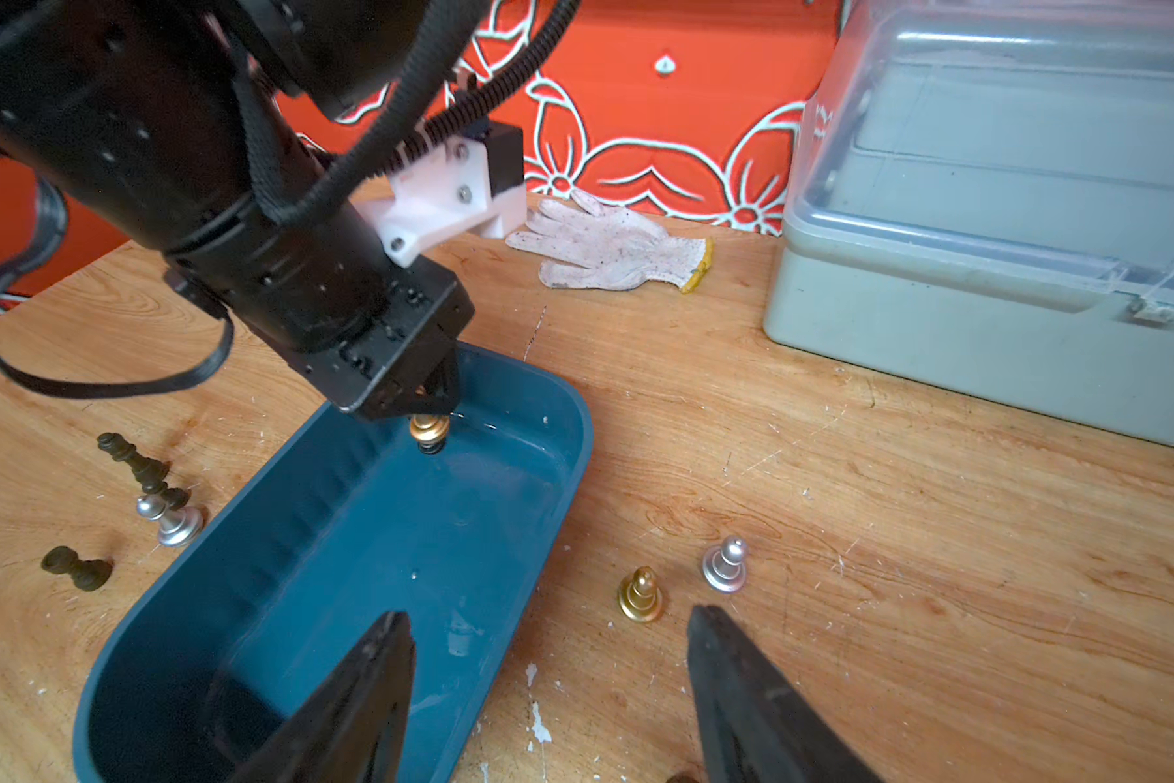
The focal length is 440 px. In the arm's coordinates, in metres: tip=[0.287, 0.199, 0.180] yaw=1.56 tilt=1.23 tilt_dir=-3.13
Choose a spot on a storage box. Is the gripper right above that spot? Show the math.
Storage box: at (567, 434)
Going straight down, the gripper lands at: (568, 744)
Gap right in the image ≈ 0.002 m
Gap up in the image ≈ 0.148 m
Image right, in the arm's axes = (cos(yaw), sin(yaw)) = (cos(1.56), sin(1.56)) = (0.011, 1.000)
Image up, in the arm's axes = (-sin(yaw), cos(yaw)) = (-1.000, 0.011)
Move = gap right × image right + gap up × image up = 0.002 × (0.011, 1.000) + 0.148 × (-1.000, 0.011) = (-0.148, 0.004) m
Target = tip + move = (0.287, 0.199) + (-0.148, 0.004) = (0.139, 0.203) m
Length of the move = √((-0.148)² + 0.004²) = 0.148 m
Lined up (within 0.02 m)? 0.148 ≥ 0.02, so no
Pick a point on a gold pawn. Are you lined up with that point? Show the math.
Gold pawn: at (640, 596)
Going straight down, the gripper lands at: (568, 744)
Gap right in the image ≈ 0.040 m
Gap up in the image ≈ 0.058 m
Image right, in the arm's axes = (cos(yaw), sin(yaw)) = (cos(1.56), sin(1.56)) = (0.011, 1.000)
Image up, in the arm's axes = (-sin(yaw), cos(yaw)) = (-1.000, 0.011)
Move = gap right × image right + gap up × image up = 0.040 × (0.011, 1.000) + 0.058 × (-1.000, 0.011) = (-0.058, 0.041) m
Target = tip + move = (0.287, 0.199) + (-0.058, 0.041) = (0.229, 0.240) m
Length of the move = √((-0.058)² + 0.041²) = 0.071 m
Lined up (within 0.02 m)? 0.071 ≥ 0.02, so no
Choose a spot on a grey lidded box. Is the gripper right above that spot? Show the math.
Grey lidded box: at (981, 271)
Going straight down, the gripper lands at: (568, 744)
Gap right in the image ≈ 0.248 m
Gap up in the image ≈ 0.195 m
Image right, in the arm's axes = (cos(yaw), sin(yaw)) = (cos(1.56), sin(1.56)) = (0.011, 1.000)
Image up, in the arm's axes = (-sin(yaw), cos(yaw)) = (-1.000, 0.011)
Move = gap right × image right + gap up × image up = 0.248 × (0.011, 1.000) + 0.195 × (-1.000, 0.011) = (-0.192, 0.250) m
Target = tip + move = (0.287, 0.199) + (-0.192, 0.250) = (0.095, 0.449) m
Length of the move = √((-0.192)² + 0.250²) = 0.315 m
Lined up (within 0.02 m)? 0.315 ≥ 0.02, so no
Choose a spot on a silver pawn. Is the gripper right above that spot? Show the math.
Silver pawn: at (725, 566)
Going straight down, the gripper lands at: (568, 744)
Gap right in the image ≈ 0.091 m
Gap up in the image ≈ 0.074 m
Image right, in the arm's axes = (cos(yaw), sin(yaw)) = (cos(1.56), sin(1.56)) = (0.011, 1.000)
Image up, in the arm's axes = (-sin(yaw), cos(yaw)) = (-1.000, 0.011)
Move = gap right × image right + gap up × image up = 0.091 × (0.011, 1.000) + 0.074 × (-1.000, 0.011) = (-0.073, 0.092) m
Target = tip + move = (0.287, 0.199) + (-0.073, 0.092) = (0.214, 0.291) m
Length of the move = √((-0.073)² + 0.092²) = 0.117 m
Lined up (within 0.02 m)? 0.117 ≥ 0.02, so no
